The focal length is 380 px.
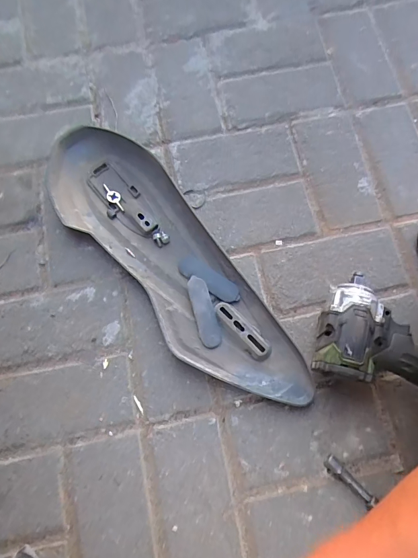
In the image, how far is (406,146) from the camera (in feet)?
1.881

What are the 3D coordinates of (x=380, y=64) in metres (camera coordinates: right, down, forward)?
(0.280, -0.348, 0.611)

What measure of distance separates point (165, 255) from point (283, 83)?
13.43 inches

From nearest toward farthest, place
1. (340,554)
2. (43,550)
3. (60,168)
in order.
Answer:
(340,554) < (43,550) < (60,168)

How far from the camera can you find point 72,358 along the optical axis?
0.488m

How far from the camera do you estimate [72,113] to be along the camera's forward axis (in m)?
0.588

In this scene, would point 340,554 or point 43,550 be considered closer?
point 340,554

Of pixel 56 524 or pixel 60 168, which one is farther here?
pixel 60 168

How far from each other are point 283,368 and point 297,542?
7.67 inches

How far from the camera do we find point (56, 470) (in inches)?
17.77

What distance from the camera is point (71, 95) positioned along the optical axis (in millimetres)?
600

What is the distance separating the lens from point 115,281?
515 millimetres

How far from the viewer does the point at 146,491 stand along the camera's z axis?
44.2 centimetres

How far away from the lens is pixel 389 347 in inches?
17.14

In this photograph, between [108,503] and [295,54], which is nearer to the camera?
[108,503]

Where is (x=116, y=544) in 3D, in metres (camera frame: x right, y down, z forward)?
(-0.105, 0.303, 0.427)

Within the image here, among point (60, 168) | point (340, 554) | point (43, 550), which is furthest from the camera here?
point (60, 168)

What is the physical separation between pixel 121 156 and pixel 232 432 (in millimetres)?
405

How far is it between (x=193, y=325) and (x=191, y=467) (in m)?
0.169

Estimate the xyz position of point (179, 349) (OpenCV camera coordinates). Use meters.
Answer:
(-0.036, 0.088, 0.466)

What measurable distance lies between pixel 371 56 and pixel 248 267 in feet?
1.375

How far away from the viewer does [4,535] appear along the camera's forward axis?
1.413 ft

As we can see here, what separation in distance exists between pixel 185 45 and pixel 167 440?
60.7cm
